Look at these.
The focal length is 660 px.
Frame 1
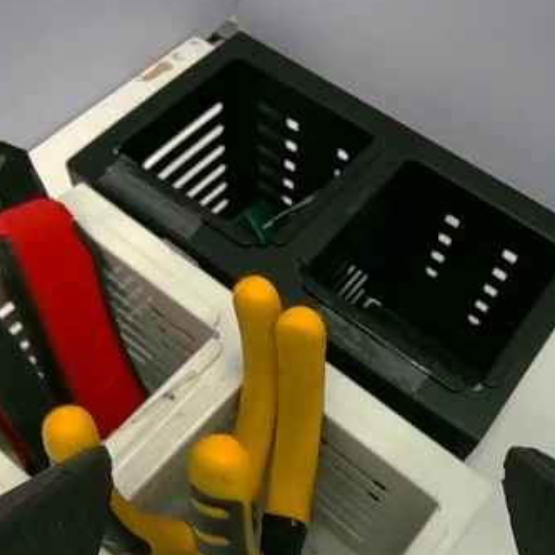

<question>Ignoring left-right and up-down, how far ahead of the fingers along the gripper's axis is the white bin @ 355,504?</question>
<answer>4.7cm</answer>
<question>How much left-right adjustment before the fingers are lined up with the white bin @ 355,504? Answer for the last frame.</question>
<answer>1.9cm to the right</answer>
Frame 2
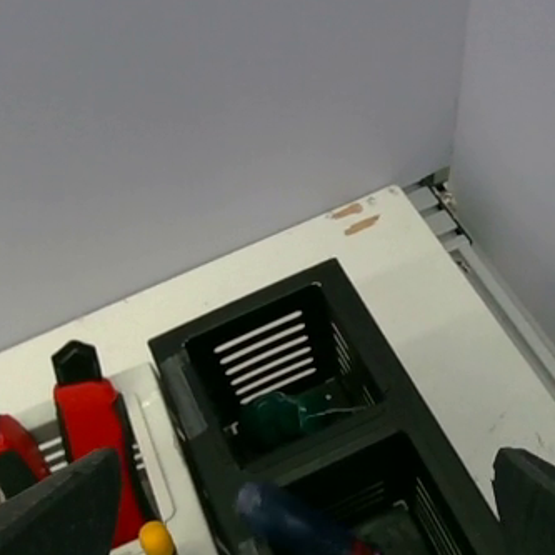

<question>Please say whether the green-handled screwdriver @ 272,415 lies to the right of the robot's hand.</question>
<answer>no</answer>
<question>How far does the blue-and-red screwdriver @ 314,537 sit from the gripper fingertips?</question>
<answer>13.5cm</answer>
